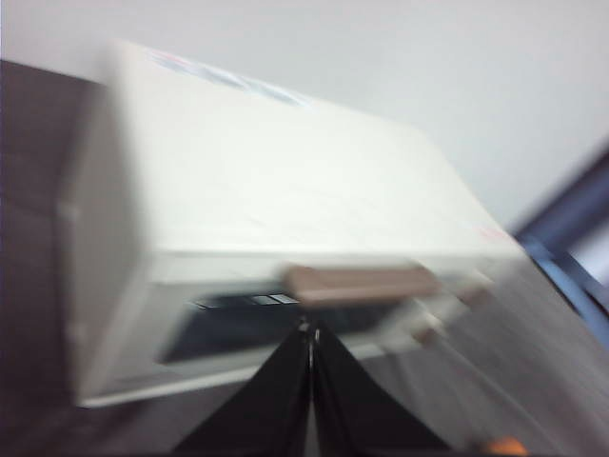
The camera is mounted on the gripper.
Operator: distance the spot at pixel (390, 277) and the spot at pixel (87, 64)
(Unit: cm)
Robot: 55.8 centimetres
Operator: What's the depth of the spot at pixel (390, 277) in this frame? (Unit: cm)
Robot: 30.4 centimetres
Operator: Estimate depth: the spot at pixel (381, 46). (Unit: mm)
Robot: 726 millimetres
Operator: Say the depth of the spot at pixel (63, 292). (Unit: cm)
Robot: 38.9 centimetres
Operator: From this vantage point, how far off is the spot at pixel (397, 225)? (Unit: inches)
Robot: 13.1 inches
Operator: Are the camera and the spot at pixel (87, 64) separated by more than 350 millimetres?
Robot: yes
